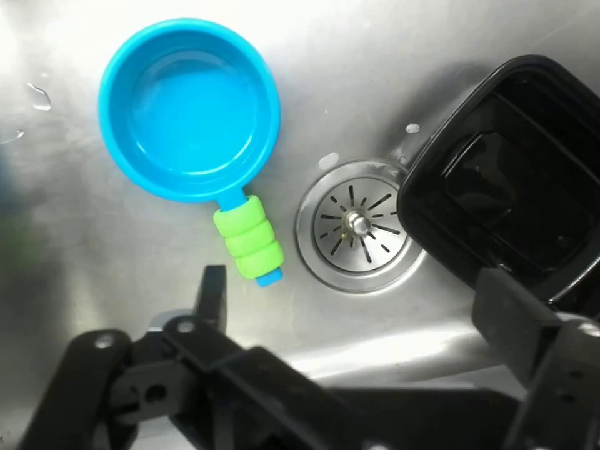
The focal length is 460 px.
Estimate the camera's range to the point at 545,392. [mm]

Approx. 87 millimeters.

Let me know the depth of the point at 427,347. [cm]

Approx. 42.0 centimeters.

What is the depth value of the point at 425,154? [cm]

Approx. 32.8 centimeters.

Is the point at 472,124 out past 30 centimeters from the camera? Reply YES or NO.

YES.

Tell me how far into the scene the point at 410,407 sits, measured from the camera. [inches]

Approx. 3.6 inches.

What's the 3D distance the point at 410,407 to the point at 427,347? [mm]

Approx. 350 millimeters.

